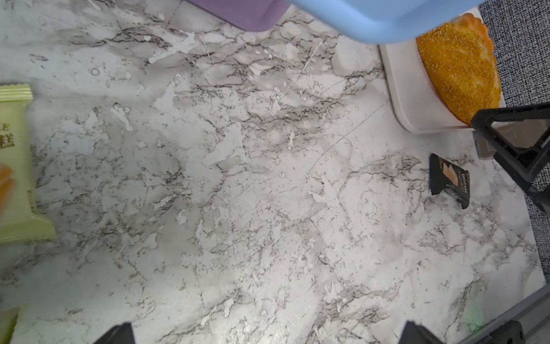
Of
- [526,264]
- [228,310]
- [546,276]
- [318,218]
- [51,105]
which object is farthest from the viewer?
[546,276]

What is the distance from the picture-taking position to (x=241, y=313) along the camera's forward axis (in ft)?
0.697

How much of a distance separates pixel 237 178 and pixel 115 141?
93mm

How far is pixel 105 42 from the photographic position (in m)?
0.198

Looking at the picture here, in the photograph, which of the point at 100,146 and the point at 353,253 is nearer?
the point at 100,146

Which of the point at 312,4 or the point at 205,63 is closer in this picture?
the point at 312,4

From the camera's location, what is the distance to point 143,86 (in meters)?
0.206

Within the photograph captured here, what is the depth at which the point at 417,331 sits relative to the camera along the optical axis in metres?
0.088

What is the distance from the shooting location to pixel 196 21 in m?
0.240

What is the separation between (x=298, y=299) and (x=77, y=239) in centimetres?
17.1

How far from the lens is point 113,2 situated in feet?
0.678

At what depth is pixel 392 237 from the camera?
31.8cm

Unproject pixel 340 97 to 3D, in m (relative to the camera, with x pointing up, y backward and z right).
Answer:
(0.076, -0.315, 0.071)

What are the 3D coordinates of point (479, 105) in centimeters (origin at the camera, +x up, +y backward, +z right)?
(8.4, -40.2, 27.8)

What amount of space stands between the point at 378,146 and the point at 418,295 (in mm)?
163

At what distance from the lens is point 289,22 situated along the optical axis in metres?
0.296

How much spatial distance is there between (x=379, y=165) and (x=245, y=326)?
0.216 m

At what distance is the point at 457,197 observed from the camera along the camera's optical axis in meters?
0.378

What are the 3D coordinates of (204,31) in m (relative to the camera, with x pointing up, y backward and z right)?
(0.112, -0.243, -0.061)

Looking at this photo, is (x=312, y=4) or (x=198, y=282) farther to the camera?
(x=198, y=282)

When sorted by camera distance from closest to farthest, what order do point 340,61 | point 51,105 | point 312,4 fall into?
point 312,4 < point 51,105 < point 340,61

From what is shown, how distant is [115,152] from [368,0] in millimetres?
170

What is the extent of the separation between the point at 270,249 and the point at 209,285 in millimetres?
57
